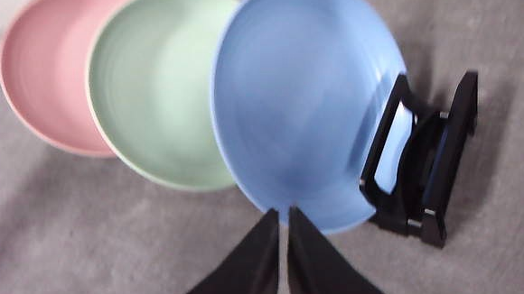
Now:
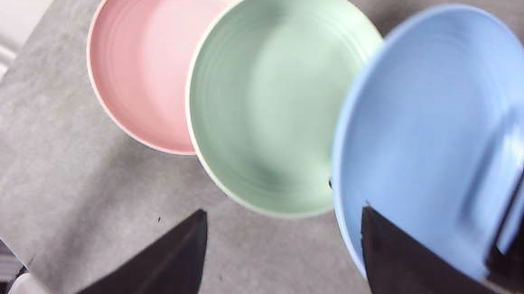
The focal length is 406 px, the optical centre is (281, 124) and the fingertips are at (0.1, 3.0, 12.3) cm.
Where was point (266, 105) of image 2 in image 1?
[172, 97]
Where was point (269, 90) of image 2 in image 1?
[173, 85]
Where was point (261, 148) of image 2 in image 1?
[171, 138]
